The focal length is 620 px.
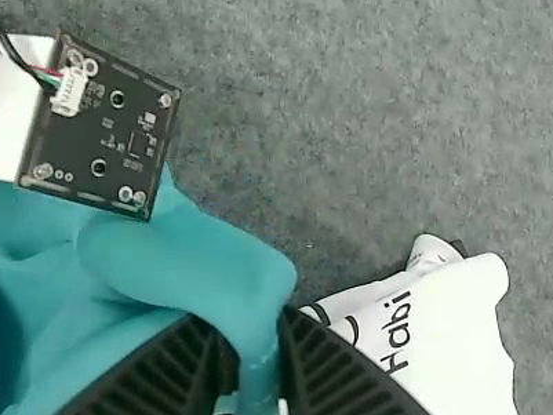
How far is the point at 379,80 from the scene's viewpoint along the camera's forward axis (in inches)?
14.38

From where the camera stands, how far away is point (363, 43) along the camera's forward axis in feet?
1.181

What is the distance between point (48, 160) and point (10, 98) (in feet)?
0.050

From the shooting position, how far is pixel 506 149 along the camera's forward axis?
0.409m

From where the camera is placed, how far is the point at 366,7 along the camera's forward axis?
1.184 feet

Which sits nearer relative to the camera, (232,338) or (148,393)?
(148,393)

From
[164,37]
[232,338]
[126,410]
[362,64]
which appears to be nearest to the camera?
[126,410]

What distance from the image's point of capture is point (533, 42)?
1.374 ft

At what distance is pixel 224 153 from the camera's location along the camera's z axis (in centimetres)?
32.2

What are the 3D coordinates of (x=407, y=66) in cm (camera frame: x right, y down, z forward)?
(7.9, -8.5, 37.4)

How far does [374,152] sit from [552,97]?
155 mm

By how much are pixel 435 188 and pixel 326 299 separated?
0.366ft

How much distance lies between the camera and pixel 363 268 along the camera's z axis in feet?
1.180

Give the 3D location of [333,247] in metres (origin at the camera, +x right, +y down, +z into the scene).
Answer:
(0.032, 0.023, 0.351)

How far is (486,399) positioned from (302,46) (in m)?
0.226

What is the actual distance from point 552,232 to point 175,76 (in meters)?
0.281

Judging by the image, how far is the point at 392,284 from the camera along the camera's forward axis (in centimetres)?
32.8

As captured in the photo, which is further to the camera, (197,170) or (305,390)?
(197,170)

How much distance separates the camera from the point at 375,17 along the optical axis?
36.4 cm

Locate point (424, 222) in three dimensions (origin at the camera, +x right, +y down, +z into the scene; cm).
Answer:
(9.1, 0.9, 38.0)

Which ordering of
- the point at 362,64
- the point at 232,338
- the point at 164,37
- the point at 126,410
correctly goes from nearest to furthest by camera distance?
1. the point at 126,410
2. the point at 232,338
3. the point at 164,37
4. the point at 362,64

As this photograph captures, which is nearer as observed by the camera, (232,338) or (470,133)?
(232,338)

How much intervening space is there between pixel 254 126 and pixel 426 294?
12.7 centimetres
